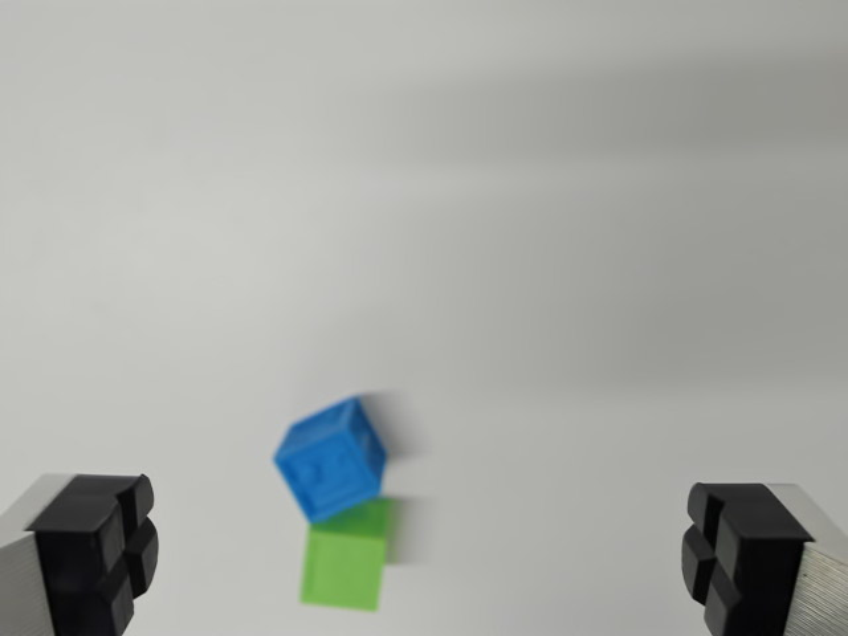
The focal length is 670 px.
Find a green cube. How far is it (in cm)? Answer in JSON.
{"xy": [349, 555], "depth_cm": 45.1}
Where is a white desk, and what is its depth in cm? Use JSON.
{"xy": [530, 199], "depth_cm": 44.5}
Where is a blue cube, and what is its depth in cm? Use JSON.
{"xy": [330, 457], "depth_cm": 43.7}
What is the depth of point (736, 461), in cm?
48.9
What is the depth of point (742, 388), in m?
0.476
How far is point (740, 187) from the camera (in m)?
0.443
